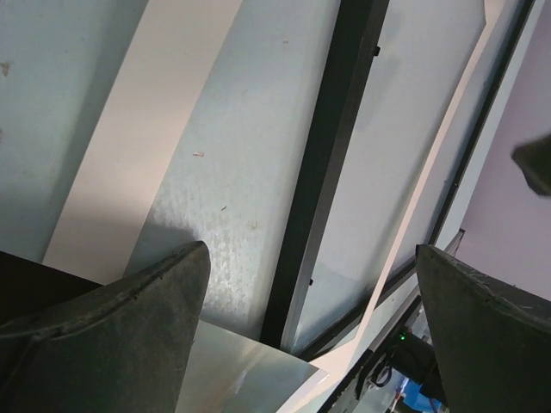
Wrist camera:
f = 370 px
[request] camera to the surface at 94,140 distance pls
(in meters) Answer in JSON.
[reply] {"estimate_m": 0.105}
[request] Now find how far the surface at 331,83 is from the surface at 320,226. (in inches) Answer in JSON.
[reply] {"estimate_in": 3.0}
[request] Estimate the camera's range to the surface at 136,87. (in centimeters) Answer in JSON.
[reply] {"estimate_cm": 10.8}
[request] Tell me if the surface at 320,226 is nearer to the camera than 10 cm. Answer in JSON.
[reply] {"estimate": false}
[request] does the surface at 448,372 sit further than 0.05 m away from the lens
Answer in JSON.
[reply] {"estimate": true}
